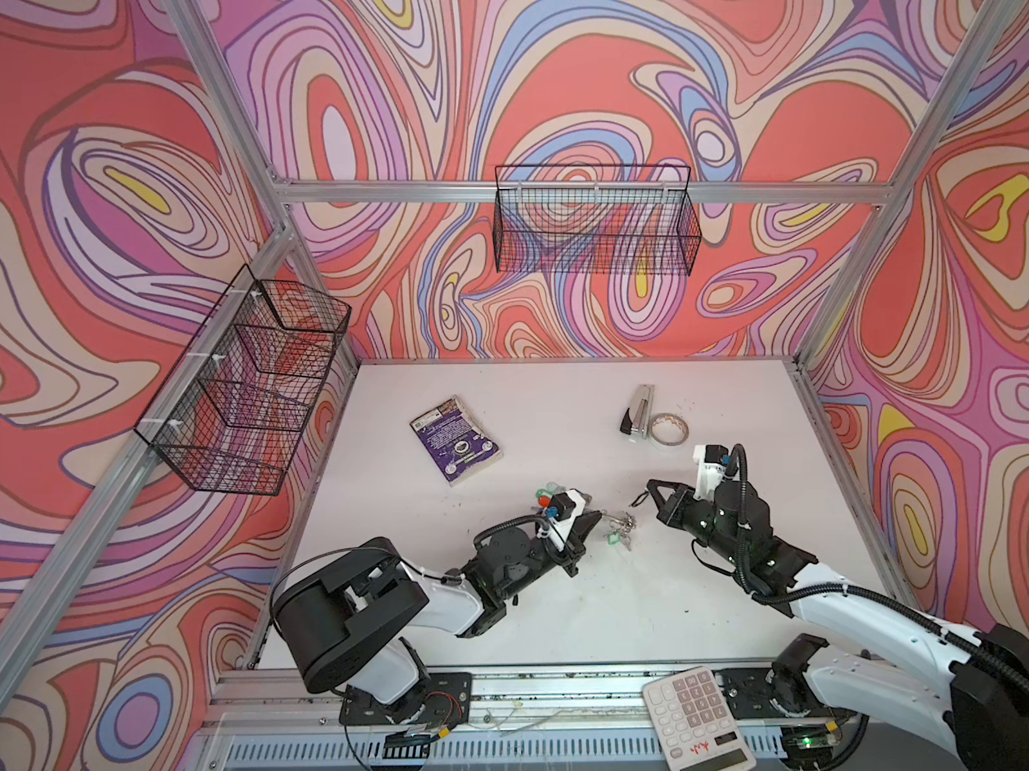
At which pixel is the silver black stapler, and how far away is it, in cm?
(635, 422), 108.3 cm
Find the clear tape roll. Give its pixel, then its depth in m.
(669, 431), 1.092 m
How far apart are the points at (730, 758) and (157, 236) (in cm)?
110.2
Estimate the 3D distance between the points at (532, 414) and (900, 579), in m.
0.825
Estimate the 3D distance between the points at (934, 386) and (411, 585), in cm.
92.1
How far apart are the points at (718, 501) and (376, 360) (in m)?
0.981
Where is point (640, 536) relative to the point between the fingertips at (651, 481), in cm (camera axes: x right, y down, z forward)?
-0.1, 12.4, 10.2
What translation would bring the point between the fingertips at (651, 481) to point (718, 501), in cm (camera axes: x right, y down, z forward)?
5.4, -0.4, -19.2
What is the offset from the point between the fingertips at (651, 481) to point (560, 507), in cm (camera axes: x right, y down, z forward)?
-15.9, 1.5, -14.7
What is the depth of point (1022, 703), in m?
0.444
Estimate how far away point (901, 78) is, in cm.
80.9
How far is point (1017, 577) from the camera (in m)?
0.694
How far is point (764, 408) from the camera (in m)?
1.154
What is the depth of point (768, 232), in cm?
103.3
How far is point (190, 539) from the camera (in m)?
0.718
